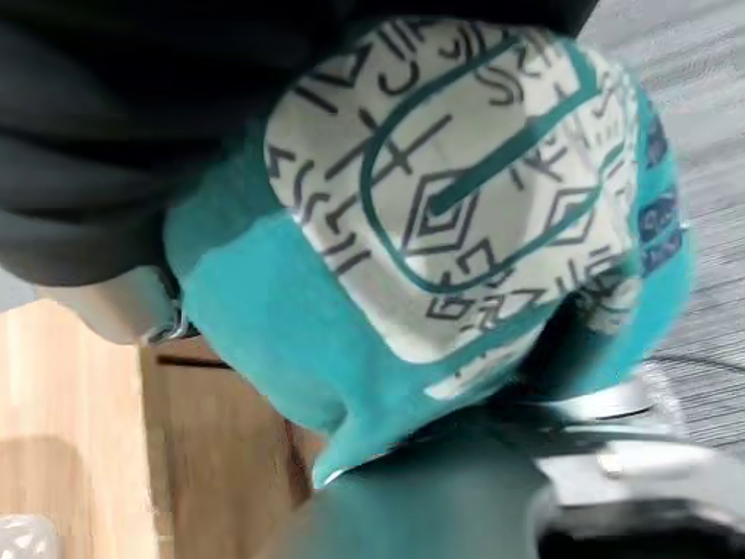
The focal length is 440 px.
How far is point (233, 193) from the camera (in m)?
0.066
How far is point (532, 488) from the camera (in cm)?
7.4
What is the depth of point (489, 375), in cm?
7.3
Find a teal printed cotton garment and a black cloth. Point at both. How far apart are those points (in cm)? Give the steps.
Teal printed cotton garment: pixel (444, 223), depth ≈ 6.1 cm
Black cloth: pixel (76, 65), depth ≈ 4.6 cm
Difference in the image plane ≈ 4.4 cm
Depth difference = 6.1 - 4.6 = 1.5 cm
Straight-line distance = √(difference in the image plane² + depth difference²) = √(4.4² + 1.5²) = 4.6 cm
